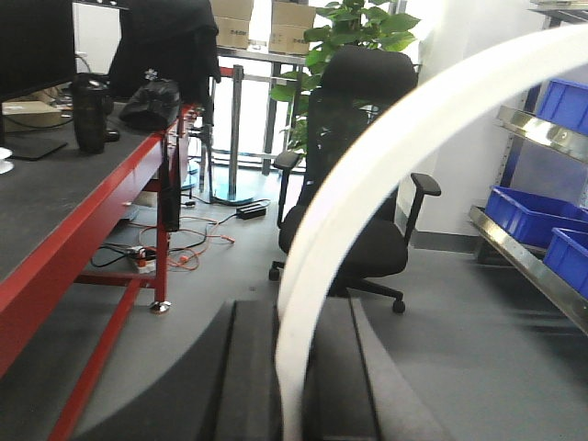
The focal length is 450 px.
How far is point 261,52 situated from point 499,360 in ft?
6.48

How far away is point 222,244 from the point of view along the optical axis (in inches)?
92.56

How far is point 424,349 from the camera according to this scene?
1769mm

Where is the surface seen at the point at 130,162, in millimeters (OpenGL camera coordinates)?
(-397, 99, -1228)

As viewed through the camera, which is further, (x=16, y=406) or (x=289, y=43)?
(x=289, y=43)

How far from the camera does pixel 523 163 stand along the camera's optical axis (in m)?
2.38

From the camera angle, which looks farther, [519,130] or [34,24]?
[519,130]

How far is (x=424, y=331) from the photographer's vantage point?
1.87m

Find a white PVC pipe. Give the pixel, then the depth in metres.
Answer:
(367, 169), 0.079 metres

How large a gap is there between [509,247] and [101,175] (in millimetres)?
1681

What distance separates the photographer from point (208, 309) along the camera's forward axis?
185.6 cm

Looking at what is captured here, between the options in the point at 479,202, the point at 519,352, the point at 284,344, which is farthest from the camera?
the point at 479,202

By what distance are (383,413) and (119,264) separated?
2.15 meters

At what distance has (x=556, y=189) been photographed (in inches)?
96.04

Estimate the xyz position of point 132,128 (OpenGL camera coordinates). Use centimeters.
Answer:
(-48.4, 23.4, -151.6)

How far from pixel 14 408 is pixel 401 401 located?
1604mm

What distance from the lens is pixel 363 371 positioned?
0.08m

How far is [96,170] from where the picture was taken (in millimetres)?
1137
